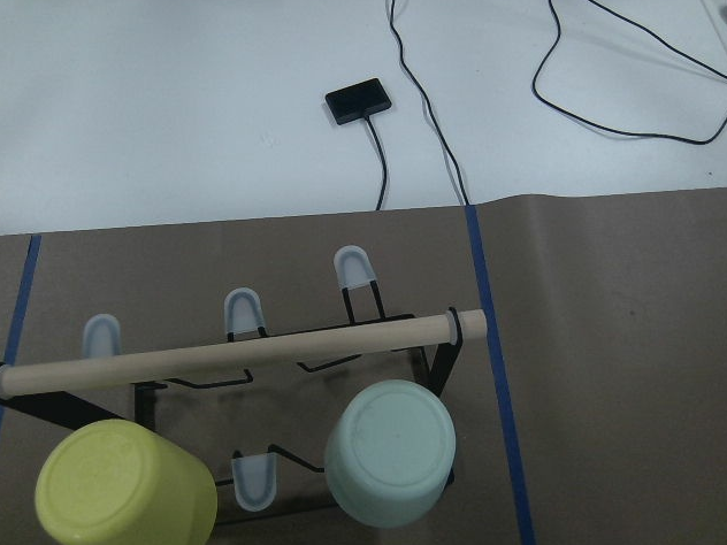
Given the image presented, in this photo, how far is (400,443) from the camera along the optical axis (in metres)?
0.260

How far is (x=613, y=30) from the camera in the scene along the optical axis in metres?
0.719

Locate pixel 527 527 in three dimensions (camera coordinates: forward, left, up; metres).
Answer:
(0.381, -0.118, -0.183)

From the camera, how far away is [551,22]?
72.9cm

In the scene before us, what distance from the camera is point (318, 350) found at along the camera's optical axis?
255 millimetres

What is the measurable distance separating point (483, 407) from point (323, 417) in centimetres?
12.5

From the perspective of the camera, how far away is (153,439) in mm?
261

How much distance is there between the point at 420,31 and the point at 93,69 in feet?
1.439

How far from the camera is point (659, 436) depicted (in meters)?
0.405

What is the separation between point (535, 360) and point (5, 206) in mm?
609

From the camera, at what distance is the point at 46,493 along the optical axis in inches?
9.60

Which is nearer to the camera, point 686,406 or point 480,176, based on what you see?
point 686,406

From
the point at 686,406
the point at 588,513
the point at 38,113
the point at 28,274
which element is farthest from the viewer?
the point at 38,113

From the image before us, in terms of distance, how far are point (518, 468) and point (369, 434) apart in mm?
188

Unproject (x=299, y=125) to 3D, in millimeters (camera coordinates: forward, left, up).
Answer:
(663, 79, 182)

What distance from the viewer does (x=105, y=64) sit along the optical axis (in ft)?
2.329

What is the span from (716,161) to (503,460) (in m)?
0.474

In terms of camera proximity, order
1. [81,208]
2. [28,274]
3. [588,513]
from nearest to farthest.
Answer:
[588,513]
[28,274]
[81,208]

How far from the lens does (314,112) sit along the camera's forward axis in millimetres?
671

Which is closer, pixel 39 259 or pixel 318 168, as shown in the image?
pixel 39 259

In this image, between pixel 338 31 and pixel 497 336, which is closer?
pixel 497 336

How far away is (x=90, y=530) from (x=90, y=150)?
1.763ft

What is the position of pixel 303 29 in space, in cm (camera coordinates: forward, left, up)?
(73.0, 8.2, 33.2)
